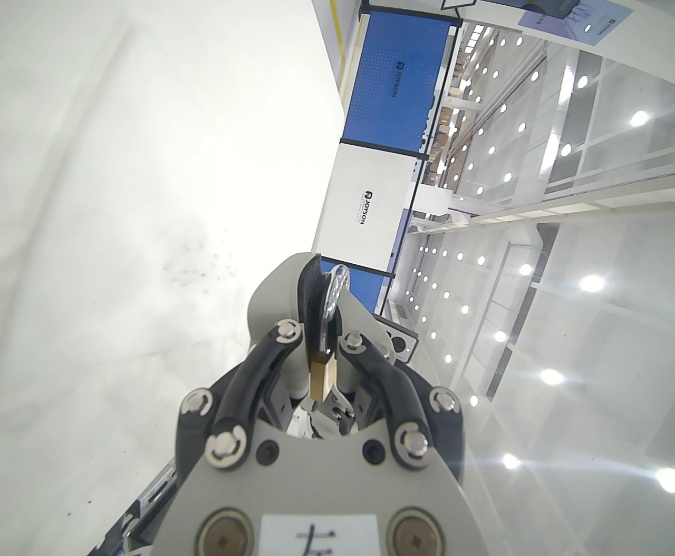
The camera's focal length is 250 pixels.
distance camera to the table at (131, 157) (cm) = 14.5
the spot at pixel (569, 426)/the spot at pixel (258, 148) closer to camera = spot at pixel (258, 148)
the spot at pixel (210, 15) depth value (cm) = 15.9
deeper object, the spot at pixel (55, 295) vs the spot at pixel (590, 345) = spot at pixel (590, 345)
the table at (131, 157) / the spot at pixel (55, 295) distance (cm) = 8.9
